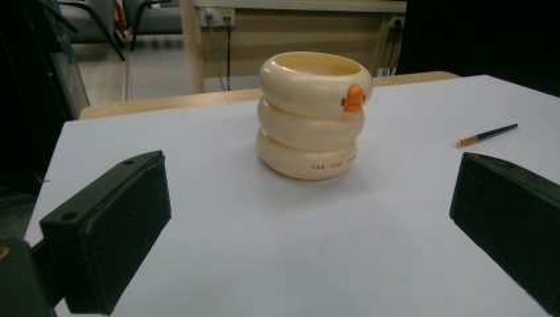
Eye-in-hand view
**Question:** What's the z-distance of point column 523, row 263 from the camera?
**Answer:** I'd estimate 7.2cm.

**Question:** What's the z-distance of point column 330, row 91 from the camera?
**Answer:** I'd estimate 22.4cm.

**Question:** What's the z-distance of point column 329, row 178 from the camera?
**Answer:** I'd estimate 28.4cm.

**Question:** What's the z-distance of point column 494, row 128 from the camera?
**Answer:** I'd estimate 40.8cm.

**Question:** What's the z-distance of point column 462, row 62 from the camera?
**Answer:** I'd estimate 120.1cm.

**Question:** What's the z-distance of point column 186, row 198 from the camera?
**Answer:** I'd estimate 24.7cm.

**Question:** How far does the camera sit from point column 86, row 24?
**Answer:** That's 268.1cm.

